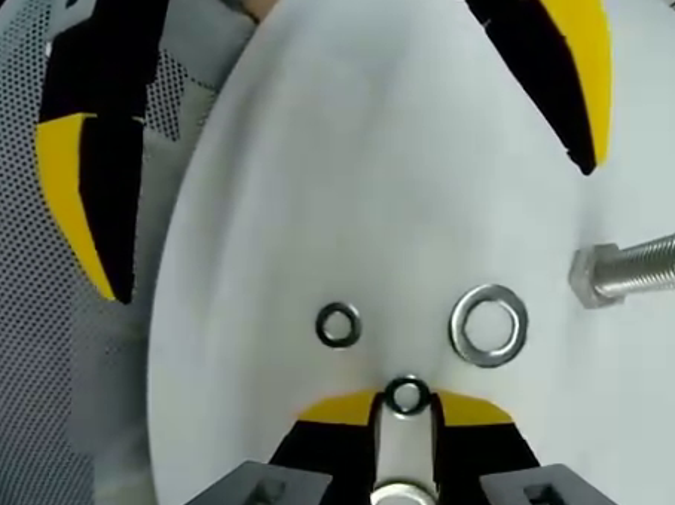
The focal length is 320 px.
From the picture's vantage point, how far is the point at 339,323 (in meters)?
0.127

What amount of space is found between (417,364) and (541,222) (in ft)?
0.277

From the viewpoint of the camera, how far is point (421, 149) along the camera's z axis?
134 mm

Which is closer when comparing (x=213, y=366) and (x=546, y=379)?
(x=546, y=379)

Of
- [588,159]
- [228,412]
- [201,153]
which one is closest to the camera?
[588,159]

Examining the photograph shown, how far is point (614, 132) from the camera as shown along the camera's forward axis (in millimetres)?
119

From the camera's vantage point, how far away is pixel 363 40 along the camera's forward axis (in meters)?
0.151

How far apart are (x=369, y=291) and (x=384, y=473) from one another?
0.082 meters

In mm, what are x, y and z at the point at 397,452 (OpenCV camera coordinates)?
(22, 85, 114)

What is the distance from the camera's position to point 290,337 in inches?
5.09

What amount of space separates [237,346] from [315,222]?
0.215ft

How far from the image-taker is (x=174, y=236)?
0.483 ft

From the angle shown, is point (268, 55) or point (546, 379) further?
point (268, 55)

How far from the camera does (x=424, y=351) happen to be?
12.0 cm

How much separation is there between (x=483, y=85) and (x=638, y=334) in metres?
0.156

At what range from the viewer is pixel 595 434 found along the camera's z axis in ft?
0.317

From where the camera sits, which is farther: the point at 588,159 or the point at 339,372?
the point at 339,372

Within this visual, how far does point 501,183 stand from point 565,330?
7.4 centimetres

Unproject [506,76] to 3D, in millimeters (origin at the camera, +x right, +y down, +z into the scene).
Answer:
(87, -98, 135)

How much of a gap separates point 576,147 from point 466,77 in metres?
0.105

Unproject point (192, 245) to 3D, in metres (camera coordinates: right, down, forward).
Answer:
(-0.072, -0.003, 0.144)

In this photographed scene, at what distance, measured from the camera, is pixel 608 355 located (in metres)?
0.103

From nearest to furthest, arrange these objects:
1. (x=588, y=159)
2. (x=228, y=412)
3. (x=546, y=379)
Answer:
(x=588, y=159)
(x=546, y=379)
(x=228, y=412)
